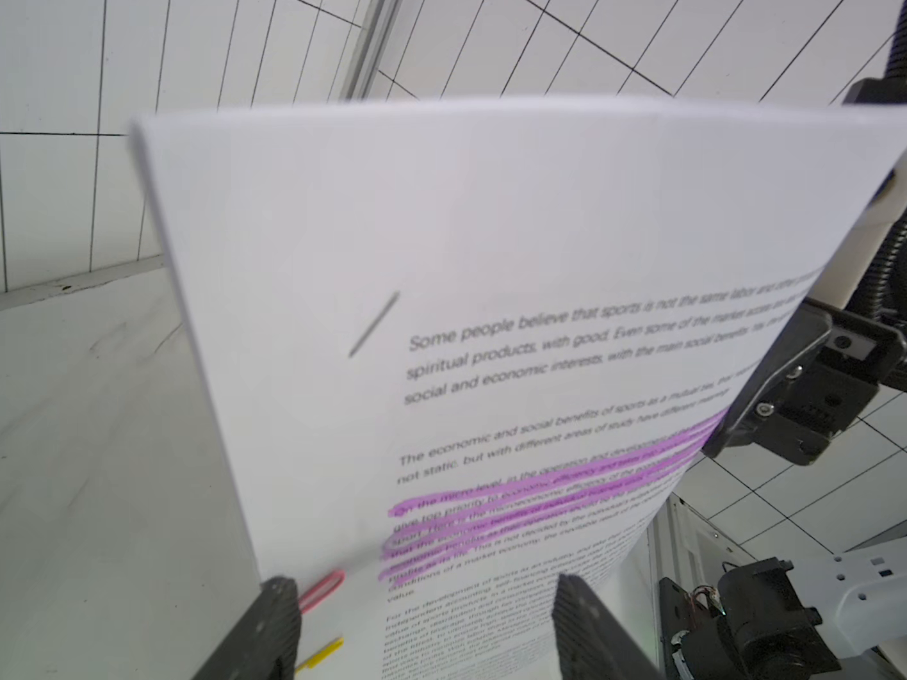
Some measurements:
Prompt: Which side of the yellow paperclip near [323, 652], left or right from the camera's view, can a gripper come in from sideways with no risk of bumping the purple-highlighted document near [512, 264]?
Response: left

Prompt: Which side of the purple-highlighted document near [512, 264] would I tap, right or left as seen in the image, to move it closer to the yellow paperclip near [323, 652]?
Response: right

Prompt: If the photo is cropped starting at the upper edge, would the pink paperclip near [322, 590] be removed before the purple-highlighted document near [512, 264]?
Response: no

